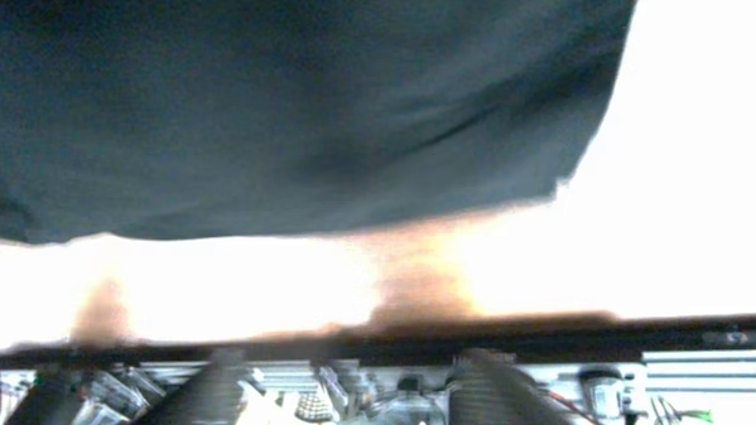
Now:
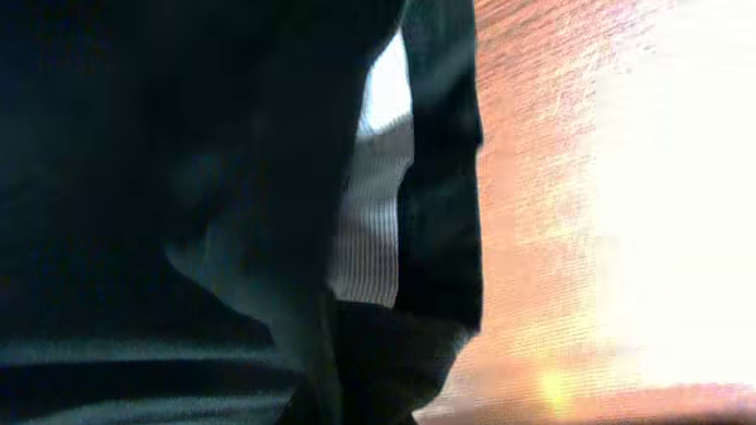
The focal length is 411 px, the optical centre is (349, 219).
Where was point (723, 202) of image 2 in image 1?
[635, 179]
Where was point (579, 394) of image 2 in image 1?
[508, 295]
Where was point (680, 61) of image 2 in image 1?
[638, 83]
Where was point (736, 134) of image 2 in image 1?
[655, 136]
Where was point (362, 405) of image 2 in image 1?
on the gripper
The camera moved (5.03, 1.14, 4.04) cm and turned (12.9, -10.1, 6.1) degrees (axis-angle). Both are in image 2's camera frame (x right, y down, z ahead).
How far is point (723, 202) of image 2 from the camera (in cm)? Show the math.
In image 1: (635, 179)
Lens distortion: small
Corrected for the turn = (635, 179) rotated by (-12.9, 10.1, -6.1) degrees = (755, 234)
Shift in x = 755 - 723 = 32 px
Pixels from centre = 755 - 349 = 406 px
Depth = (focal length * move right - pixels from centre * move ahead) / shift = (411 * 5.03 - 406 * 4.04) / 32 = (2067.33 - 1640.24) / 32 = 427.09 / 32 = 13.3 cm
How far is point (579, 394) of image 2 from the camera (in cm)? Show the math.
In image 1: (508, 295)
Lens distortion: small
Corrected for the turn = (508, 295) rotated by (-12.9, 10.1, -6.1) degrees = (628, 384)
Shift in x = 628 - 579 = 49 px
Pixels from centre = 628 - 349 = 279 px
Depth = (focal length * move right - pixels from centre * move ahead) / shift = (411 * 5.03 - 279 * 4.04) / 49 = (2067.33 - 1127.16) / 49 = 940.17 / 49 = 19.2 cm
